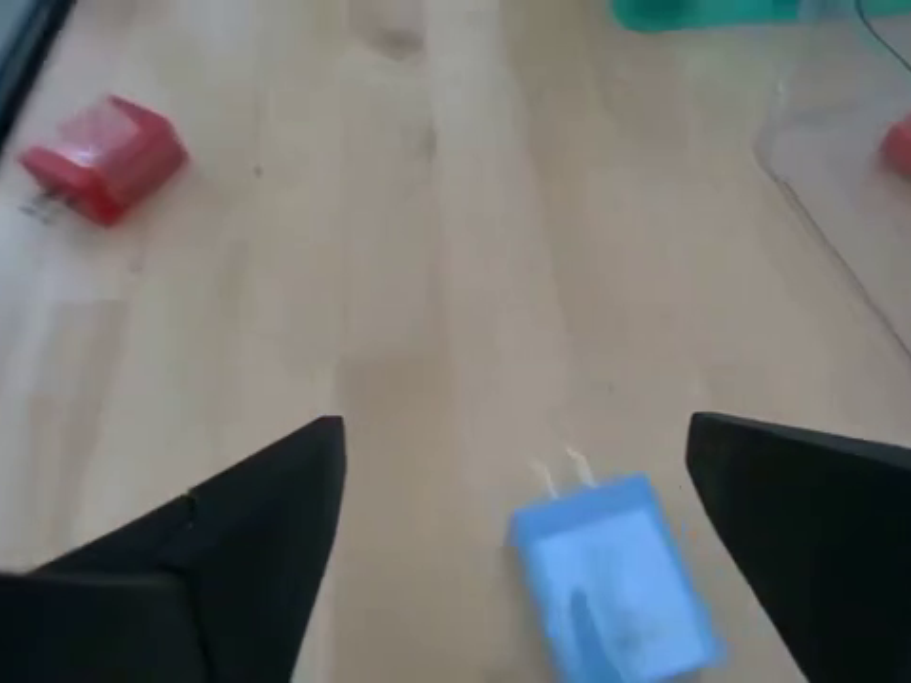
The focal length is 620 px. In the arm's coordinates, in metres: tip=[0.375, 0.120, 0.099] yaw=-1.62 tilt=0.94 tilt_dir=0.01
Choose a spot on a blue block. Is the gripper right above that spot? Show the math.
Blue block: at (613, 606)
Going straight down, the gripper lands at: (526, 565)
Gap right in the picture ≈ 0.024 m
Gap up in the picture ≈ -0.012 m
Picture right, in the arm's axes = (cos(yaw), sin(yaw)) = (cos(-1.62), sin(-1.62)) = (-0.049, -0.999)
Picture up, in the arm's axes = (-sin(yaw), cos(yaw)) = (0.999, -0.049)
Move = gap right × picture right + gap up × picture up = 0.024 × (-0.049, -0.999) + (-0.012) × (0.999, -0.049) = (-0.013, -0.023) m
Target = tip + move = (0.375, 0.120) + (-0.013, -0.023) = (0.362, 0.097) m
Distance to move = √((-0.013)² + (-0.023)²) = 0.026 m
Lined up (within 0.02 m)? 0.026 ≥ 0.02, so no
